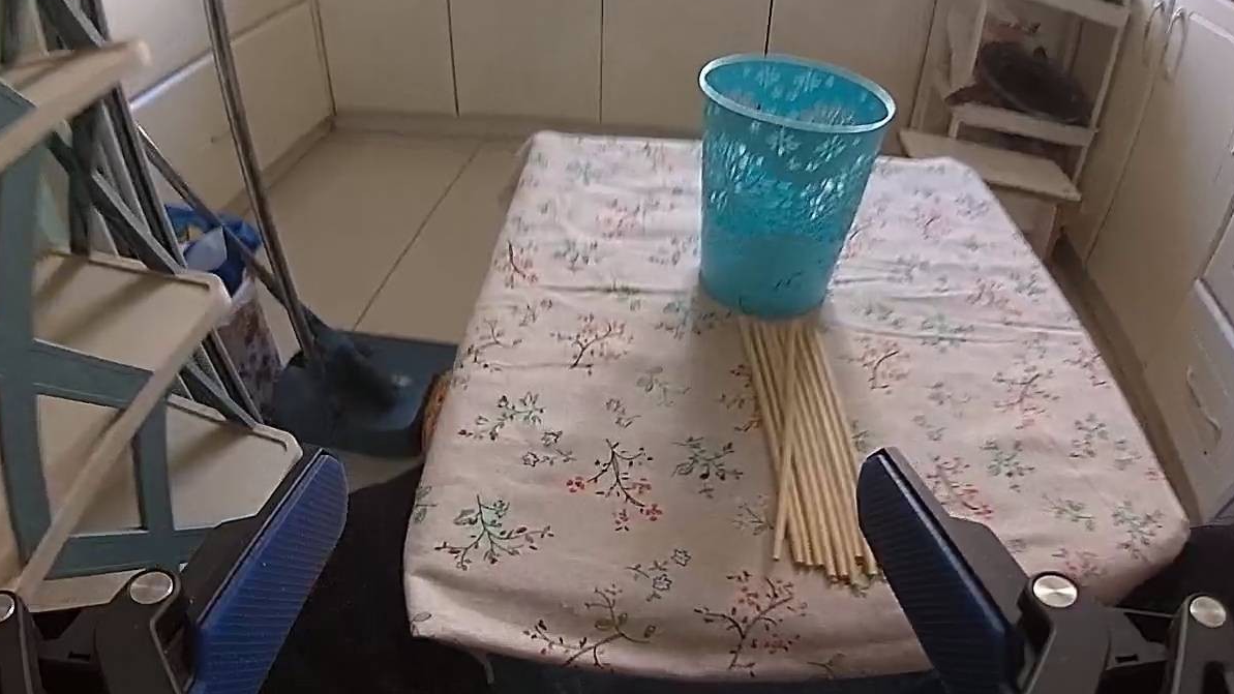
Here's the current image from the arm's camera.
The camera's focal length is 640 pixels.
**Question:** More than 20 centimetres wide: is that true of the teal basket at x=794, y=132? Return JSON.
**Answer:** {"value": false}

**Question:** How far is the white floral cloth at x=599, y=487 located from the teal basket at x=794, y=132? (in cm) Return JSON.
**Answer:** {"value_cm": 23.2}

